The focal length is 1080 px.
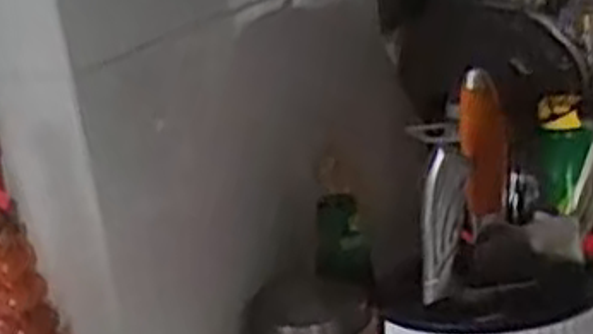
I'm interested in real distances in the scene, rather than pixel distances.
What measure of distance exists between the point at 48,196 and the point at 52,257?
49 millimetres

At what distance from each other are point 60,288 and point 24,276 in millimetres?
46

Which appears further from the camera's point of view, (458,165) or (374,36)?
(374,36)

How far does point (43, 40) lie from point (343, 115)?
0.704 meters

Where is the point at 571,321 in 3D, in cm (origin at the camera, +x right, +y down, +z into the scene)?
(18.9, 10.6, 73.4)

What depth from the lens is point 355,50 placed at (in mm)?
1347

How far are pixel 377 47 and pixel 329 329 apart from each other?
19.69 inches

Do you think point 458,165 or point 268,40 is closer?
point 458,165

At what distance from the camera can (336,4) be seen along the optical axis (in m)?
1.301

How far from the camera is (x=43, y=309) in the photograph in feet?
2.571

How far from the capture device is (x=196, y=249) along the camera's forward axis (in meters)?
1.589

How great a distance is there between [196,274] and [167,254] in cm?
5.5

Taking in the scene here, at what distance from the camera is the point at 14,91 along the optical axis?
30.18 inches

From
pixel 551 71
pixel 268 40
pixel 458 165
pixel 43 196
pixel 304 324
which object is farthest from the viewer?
pixel 268 40

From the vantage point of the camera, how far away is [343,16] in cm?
131.3

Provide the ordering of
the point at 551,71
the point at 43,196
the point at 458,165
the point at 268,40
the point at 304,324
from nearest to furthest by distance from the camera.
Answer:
the point at 458,165 → the point at 43,196 → the point at 304,324 → the point at 551,71 → the point at 268,40

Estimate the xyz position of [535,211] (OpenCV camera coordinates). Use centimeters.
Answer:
(18.6, 3.5, 84.0)

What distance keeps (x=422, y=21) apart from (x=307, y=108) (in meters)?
0.224

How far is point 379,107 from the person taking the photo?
4.547ft

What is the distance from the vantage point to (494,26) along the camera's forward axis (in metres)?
1.192

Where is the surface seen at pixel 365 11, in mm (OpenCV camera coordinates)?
(83, -185, 1295)

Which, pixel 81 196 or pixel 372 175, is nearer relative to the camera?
pixel 81 196

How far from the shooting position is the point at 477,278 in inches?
30.27
